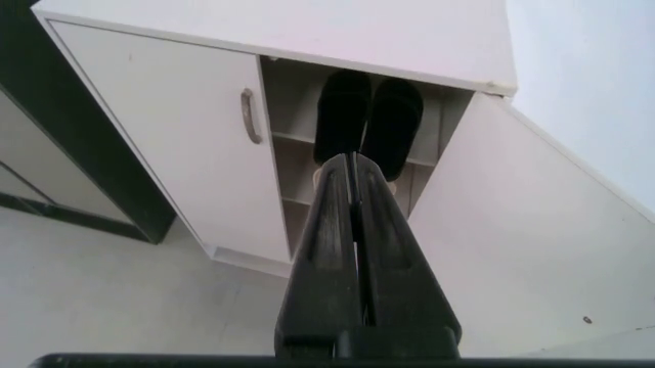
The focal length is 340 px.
Q1. Tell me the distance from the viewpoint to the spot at pixel 79,294. I need it in millimeters. Number only.
A1. 1042

Q2. How far away from the viewer does the spot at pixel 35,308 sit, in millimeters? Number only.
A2. 1027

Q3. In this picture, how far from the camera is the spot at pixel 88,313, in millimeters? Number only.
A3. 1012

